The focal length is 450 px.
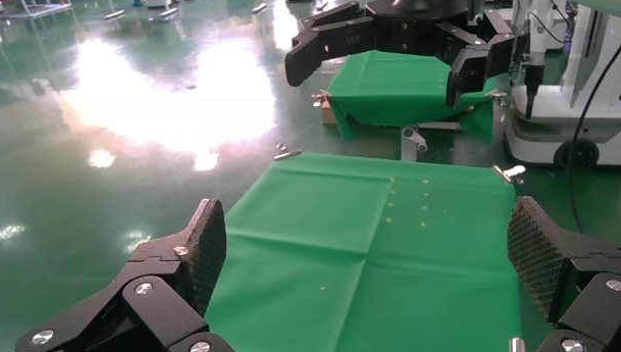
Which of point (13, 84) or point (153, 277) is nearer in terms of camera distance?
point (153, 277)

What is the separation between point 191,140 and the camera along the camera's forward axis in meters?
2.420

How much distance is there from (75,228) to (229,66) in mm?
1909

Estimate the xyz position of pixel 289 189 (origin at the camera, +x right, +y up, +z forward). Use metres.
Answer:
(-0.047, -0.031, 1.018)

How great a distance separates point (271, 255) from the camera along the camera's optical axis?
83.0 cm

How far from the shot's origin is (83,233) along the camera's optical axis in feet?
5.865

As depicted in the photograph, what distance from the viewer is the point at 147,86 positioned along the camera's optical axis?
3.100m

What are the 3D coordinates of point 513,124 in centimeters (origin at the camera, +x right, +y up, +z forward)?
(88.7, 22.3, 188.9)

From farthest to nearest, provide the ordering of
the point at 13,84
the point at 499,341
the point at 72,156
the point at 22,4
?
the point at 22,4 → the point at 13,84 → the point at 72,156 → the point at 499,341

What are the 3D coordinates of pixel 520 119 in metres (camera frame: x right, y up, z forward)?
(0.901, 0.240, 1.850)

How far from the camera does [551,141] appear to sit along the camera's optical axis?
6.022 ft

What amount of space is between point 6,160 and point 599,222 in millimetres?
2666

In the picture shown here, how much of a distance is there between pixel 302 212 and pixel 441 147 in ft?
4.265

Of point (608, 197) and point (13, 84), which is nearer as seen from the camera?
point (608, 197)

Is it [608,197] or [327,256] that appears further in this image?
[608,197]

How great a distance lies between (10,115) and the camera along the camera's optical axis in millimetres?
2750

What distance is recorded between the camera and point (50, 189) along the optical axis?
205.7 cm

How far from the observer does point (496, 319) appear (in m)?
0.677

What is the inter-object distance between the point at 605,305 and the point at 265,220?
0.843 metres

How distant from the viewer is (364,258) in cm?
81.3

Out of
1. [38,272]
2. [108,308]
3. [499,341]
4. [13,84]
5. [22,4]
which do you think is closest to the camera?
[108,308]

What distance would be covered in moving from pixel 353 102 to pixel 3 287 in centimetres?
135.1

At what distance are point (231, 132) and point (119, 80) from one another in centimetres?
123.7
